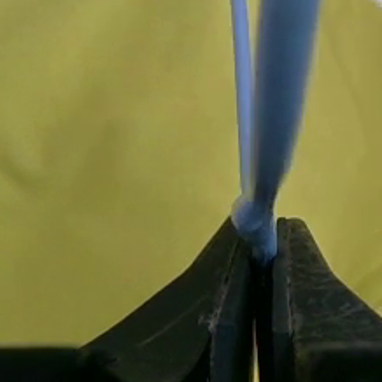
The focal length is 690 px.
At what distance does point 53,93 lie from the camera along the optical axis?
35.4cm

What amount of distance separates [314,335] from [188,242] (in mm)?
265

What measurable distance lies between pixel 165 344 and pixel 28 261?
27.0 cm

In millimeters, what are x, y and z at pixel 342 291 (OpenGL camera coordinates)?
(22, -14, -97)

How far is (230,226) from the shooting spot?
0.444ft

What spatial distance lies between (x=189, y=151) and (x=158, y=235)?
45 millimetres

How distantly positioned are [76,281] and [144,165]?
0.064 meters

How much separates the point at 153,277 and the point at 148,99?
9.0 cm

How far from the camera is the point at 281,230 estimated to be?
0.129 meters

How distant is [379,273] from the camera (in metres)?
0.345

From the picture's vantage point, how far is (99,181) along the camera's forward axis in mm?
348

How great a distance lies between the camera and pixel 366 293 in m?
0.342

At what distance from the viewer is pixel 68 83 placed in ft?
1.168

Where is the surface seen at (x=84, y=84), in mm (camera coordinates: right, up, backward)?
(-53, 54, -356)

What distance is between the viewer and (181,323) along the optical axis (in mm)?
88

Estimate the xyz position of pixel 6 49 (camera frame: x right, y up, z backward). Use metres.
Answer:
(-0.091, 0.071, -0.356)

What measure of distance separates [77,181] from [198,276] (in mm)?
249

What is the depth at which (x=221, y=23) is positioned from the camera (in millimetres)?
368
